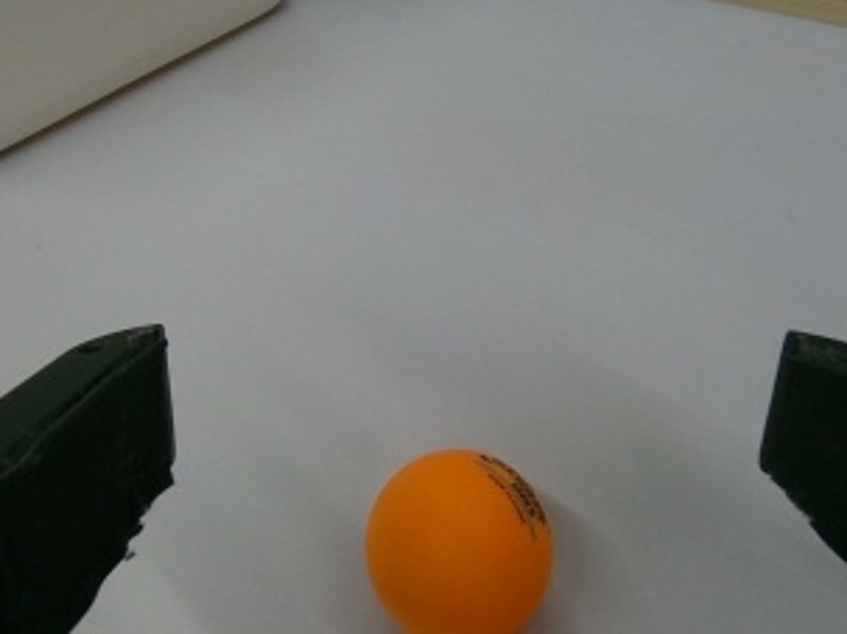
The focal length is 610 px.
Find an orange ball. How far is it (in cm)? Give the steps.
Pixel: (459, 540)
Opposite edges: (367, 541), (552, 541)
Size in the image = 552 - 367 = 185 px
Physical size ~ 3.8 cm
Distance from the camera = focal length * physical size / size in the image = 610 * 3.8 / 185 = 12.5 cm
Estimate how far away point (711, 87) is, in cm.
26.7
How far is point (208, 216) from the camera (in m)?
0.242
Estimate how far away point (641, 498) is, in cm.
15.2
